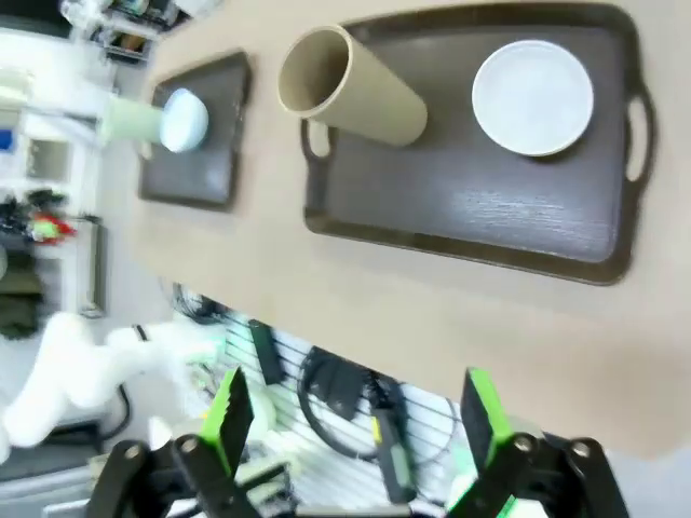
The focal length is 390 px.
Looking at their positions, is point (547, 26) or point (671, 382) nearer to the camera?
point (671, 382)

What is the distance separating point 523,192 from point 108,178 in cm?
405.3

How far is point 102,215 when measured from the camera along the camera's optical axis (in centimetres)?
349.4

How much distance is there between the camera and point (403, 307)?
0.456 meters

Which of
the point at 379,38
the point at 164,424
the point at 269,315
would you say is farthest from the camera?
the point at 164,424

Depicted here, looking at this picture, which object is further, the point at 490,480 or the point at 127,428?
the point at 127,428

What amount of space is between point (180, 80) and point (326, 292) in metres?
0.603

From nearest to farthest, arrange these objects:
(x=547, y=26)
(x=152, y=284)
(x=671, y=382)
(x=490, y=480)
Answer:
(x=490, y=480) < (x=671, y=382) < (x=547, y=26) < (x=152, y=284)

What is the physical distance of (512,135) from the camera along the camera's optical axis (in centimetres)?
35.7

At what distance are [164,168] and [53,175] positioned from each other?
3.596 meters

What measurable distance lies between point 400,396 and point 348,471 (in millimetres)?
215

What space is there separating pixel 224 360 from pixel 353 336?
0.535m

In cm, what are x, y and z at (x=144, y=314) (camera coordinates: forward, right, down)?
(286.9, -163.4, 38.3)

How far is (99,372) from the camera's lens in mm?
676

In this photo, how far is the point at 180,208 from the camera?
0.759 m

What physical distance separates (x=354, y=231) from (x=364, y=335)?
5.15 inches

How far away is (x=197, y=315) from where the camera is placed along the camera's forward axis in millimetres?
916

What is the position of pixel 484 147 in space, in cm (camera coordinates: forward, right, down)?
(38.4, 14.5, -12.7)

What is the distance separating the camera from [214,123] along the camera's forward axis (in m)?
0.672

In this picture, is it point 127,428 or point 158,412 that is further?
point 127,428

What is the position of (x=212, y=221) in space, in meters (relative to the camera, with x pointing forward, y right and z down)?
(0.688, -0.246, -0.083)

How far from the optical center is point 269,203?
590 mm

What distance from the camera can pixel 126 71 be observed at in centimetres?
307.9
